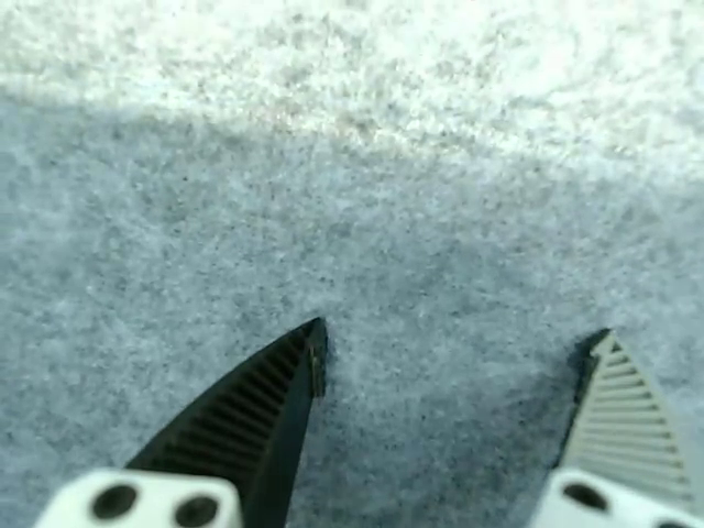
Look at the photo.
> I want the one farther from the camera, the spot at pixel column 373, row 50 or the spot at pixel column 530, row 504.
The spot at pixel column 530, row 504
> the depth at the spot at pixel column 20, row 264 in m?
0.113 m
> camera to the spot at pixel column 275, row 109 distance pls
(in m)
0.098 m
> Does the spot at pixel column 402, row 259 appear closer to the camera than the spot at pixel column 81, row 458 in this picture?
Yes
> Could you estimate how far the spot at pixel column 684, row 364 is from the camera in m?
0.115 m
